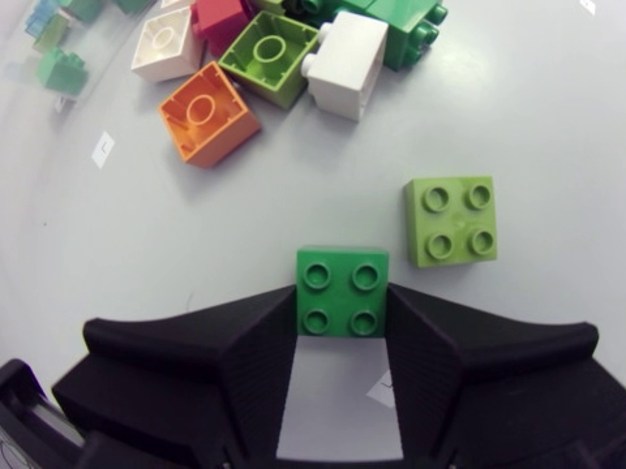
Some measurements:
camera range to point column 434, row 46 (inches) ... 4.3
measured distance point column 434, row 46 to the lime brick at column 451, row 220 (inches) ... 3.4
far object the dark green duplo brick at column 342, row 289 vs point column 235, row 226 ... point column 235, row 226
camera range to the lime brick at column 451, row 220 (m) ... 0.094
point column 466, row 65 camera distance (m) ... 0.108
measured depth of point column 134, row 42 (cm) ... 13.4
